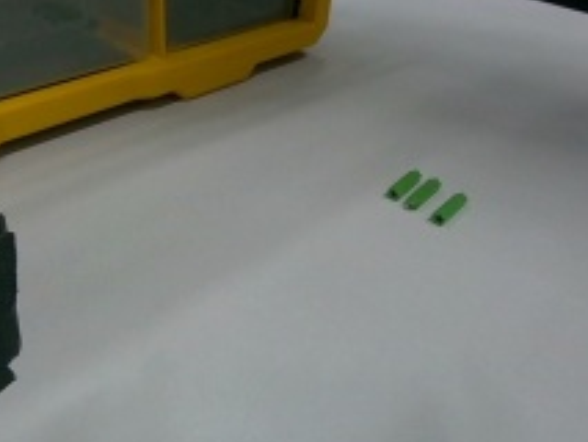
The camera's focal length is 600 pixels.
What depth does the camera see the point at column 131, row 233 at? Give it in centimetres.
23.9 cm
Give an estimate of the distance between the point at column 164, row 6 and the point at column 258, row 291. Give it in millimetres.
174 mm
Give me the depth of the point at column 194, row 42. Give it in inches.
13.5 in
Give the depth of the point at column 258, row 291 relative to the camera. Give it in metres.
0.221 m
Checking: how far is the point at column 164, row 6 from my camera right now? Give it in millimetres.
310 mm
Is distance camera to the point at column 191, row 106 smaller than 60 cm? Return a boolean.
true
